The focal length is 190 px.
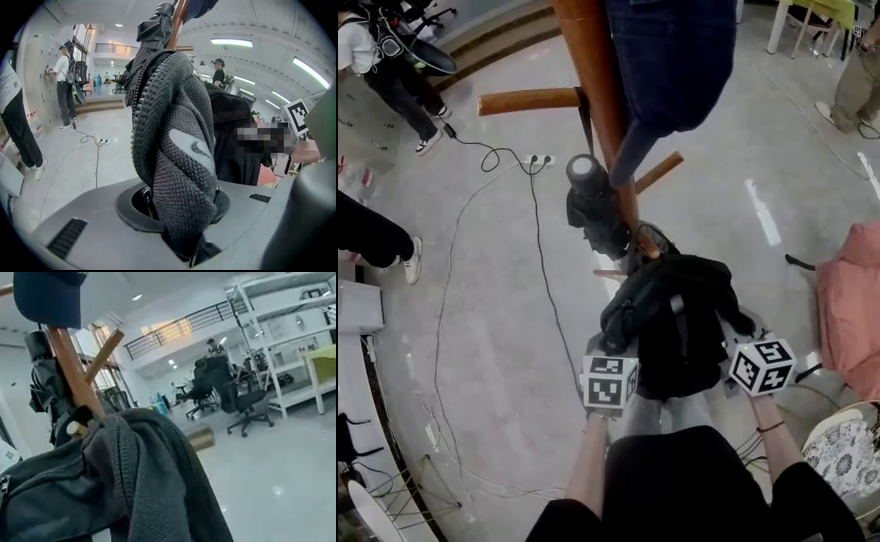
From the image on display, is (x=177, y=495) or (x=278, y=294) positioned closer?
(x=177, y=495)

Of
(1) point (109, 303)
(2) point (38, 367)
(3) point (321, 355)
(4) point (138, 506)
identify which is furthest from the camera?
(1) point (109, 303)

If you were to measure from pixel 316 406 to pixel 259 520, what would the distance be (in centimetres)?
210.8

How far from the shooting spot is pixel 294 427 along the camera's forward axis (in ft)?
6.34

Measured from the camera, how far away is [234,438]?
7.746 feet

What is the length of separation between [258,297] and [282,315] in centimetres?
48.1

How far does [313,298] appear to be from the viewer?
2170 mm

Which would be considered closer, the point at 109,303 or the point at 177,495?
the point at 177,495

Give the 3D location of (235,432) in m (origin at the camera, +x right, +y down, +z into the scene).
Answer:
(0.953, 0.338, 2.557)

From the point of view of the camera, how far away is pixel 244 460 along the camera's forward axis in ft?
5.70

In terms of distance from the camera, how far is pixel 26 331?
278.1 centimetres

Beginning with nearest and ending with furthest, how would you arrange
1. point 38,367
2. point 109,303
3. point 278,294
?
point 38,367
point 278,294
point 109,303

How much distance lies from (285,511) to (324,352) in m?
1.63

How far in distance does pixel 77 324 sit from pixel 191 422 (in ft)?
10.49

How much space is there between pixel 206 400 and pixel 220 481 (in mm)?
2246

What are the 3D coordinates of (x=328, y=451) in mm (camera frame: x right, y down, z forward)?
(1314, 293, 1223)

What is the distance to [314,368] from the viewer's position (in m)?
1.86

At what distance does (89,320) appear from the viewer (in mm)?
3313

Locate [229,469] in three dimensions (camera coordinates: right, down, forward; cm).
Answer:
(58.8, 58.4, 166.5)

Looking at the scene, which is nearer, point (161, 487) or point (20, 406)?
point (161, 487)

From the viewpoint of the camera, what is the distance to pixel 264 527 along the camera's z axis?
0.85 meters

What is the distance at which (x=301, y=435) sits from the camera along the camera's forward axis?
1.69 m

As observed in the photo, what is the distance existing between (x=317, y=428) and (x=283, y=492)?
103.9cm
